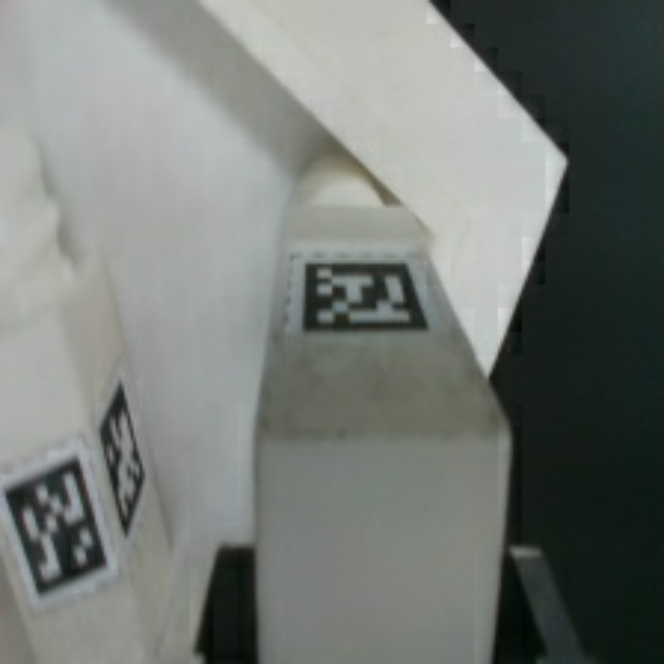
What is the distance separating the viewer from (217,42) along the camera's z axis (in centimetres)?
13.5

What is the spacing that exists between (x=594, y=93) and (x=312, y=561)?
138 mm

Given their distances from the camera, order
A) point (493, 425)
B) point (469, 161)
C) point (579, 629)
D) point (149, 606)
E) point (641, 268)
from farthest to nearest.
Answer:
1. point (579, 629)
2. point (641, 268)
3. point (149, 606)
4. point (469, 161)
5. point (493, 425)

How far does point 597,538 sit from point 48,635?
195 millimetres

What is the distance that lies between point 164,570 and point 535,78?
0.495ft

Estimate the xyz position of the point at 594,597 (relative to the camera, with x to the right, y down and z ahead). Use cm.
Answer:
(10.7, 6.3, 19.5)

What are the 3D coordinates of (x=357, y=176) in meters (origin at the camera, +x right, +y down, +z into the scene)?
(0.006, -0.023, 0.126)

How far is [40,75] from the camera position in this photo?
13.2 centimetres

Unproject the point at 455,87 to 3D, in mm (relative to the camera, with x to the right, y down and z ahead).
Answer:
(30, -34, 117)

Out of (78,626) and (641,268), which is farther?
(641,268)

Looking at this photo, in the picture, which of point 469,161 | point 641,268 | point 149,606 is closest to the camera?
point 469,161

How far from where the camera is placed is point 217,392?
0.157 meters

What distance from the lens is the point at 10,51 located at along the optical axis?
13.0 cm

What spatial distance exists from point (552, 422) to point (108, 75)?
0.163 meters

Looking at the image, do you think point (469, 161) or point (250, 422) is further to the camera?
point (250, 422)

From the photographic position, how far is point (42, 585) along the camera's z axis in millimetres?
132

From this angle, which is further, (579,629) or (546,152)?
(579,629)

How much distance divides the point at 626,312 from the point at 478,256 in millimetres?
78

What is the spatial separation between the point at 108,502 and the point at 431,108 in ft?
0.345

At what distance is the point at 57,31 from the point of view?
0.427 ft

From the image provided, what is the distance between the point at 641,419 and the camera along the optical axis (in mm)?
179

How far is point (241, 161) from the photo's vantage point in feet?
0.467

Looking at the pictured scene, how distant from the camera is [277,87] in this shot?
0.456 ft
